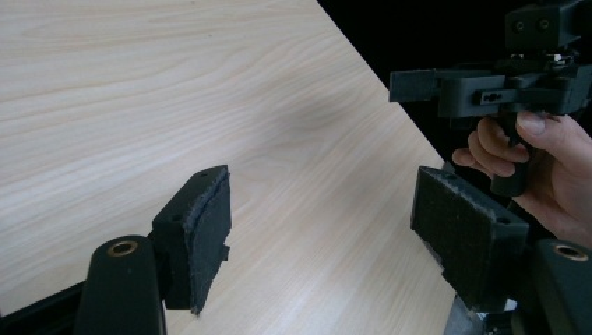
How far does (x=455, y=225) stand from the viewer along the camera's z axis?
0.076m

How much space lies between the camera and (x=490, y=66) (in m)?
0.249

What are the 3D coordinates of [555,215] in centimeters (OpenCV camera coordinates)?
(21.6, 4.0, 25.1)

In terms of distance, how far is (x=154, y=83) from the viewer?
0.842 feet

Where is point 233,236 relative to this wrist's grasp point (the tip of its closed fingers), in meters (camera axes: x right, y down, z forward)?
(-0.058, 0.046, 0.121)

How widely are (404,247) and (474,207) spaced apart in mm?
289

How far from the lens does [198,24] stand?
0.319m

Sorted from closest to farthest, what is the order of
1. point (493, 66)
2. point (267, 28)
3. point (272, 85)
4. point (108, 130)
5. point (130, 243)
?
point (130, 243) < point (108, 130) < point (493, 66) < point (272, 85) < point (267, 28)

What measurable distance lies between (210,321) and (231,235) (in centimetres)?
6.1

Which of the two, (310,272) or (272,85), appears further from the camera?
(272,85)

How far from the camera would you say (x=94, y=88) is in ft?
0.742

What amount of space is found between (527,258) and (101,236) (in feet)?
0.692

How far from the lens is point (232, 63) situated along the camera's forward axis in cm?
32.0

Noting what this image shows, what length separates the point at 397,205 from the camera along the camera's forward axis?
365 mm

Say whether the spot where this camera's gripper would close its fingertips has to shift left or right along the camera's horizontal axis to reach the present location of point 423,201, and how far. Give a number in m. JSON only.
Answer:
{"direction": "right", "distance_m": 0.028}

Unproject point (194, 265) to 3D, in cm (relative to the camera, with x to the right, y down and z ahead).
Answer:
(-2.3, 2.2, 6.9)

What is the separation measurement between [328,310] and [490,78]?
0.206 meters

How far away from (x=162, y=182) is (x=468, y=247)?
0.675ft

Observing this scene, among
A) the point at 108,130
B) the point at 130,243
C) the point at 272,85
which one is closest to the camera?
the point at 130,243

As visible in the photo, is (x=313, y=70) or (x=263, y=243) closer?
(x=263, y=243)

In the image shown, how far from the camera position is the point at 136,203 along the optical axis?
20.6 cm

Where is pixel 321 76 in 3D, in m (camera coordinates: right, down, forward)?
(0.034, -0.122, 0.404)

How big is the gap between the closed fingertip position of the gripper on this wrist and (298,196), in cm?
17.5

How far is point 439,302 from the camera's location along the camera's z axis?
1.075ft

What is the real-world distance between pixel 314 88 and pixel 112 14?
0.222 meters

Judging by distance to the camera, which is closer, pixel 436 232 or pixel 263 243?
pixel 436 232

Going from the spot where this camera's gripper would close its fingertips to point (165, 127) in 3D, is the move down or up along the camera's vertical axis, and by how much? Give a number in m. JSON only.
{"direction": "up", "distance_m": 0.040}
